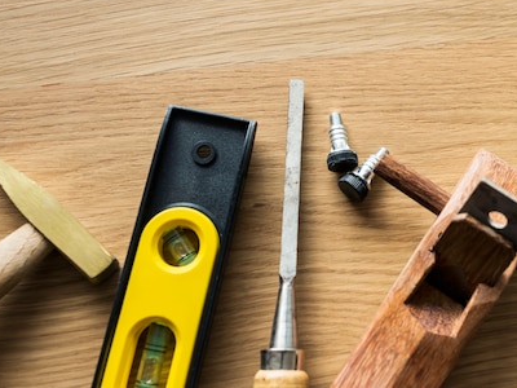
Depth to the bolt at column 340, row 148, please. Approximately 21.1 inches.
